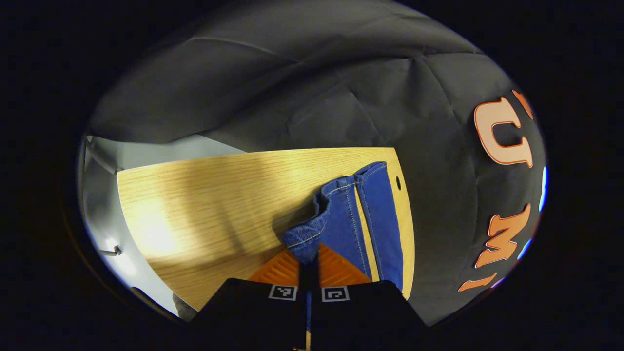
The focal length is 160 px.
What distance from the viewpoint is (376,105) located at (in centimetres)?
54.8

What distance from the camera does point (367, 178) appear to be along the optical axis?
280 mm

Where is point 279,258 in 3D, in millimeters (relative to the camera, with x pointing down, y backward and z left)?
(70, -103, 25)

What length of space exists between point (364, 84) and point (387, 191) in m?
0.482

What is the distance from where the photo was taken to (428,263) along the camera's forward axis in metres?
0.535

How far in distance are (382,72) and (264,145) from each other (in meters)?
0.764

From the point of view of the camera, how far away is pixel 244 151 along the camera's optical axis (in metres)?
0.941

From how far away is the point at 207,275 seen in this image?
7.4 cm

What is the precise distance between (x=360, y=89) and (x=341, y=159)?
0.489 m

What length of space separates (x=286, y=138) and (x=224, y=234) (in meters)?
0.756

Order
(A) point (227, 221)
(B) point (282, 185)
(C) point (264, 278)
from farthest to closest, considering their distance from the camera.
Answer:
(B) point (282, 185), (A) point (227, 221), (C) point (264, 278)

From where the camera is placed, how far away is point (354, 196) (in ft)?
0.756

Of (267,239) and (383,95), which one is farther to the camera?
(383,95)

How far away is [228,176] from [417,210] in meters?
0.745

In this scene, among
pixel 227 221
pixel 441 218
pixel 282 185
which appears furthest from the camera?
pixel 441 218

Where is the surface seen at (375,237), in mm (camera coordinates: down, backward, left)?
(130, -266, -123)

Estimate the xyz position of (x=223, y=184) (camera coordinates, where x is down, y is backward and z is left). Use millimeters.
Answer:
(5, -108, 69)

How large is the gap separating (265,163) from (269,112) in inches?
24.87

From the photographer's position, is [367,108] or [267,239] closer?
[267,239]

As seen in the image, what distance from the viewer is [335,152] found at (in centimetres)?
23.1

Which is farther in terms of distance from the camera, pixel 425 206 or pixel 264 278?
pixel 425 206

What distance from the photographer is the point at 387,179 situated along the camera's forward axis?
0.376 m

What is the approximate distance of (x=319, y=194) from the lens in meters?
0.171
